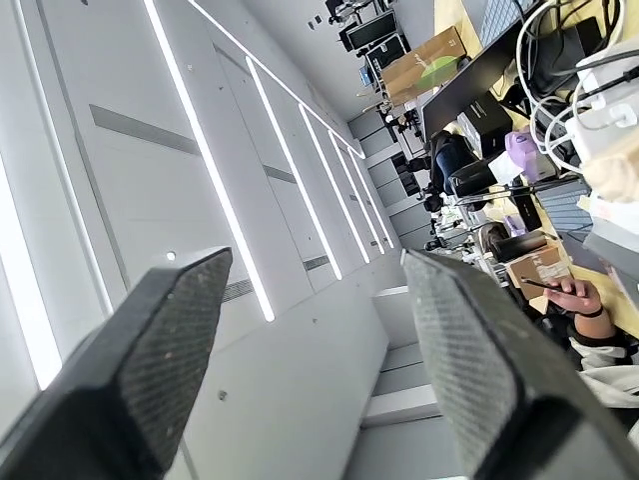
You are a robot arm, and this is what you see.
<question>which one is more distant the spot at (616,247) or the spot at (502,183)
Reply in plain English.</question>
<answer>Ranking the spot at (616,247) and the spot at (502,183) by depth, the farther comes out as the spot at (502,183).</answer>
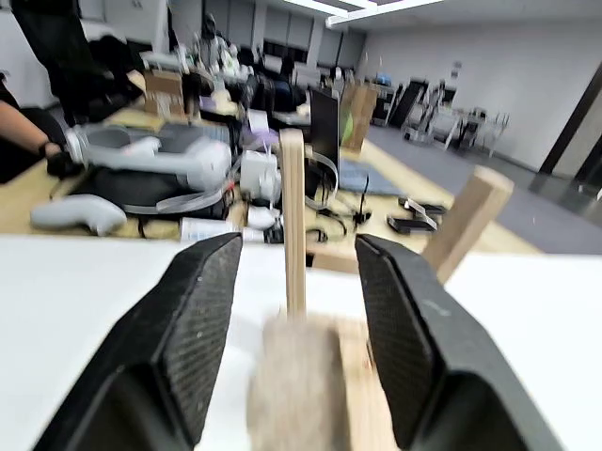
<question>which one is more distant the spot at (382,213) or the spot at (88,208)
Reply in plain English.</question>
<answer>Ranking the spot at (382,213) and the spot at (88,208) by depth, the farther comes out as the spot at (382,213).</answer>
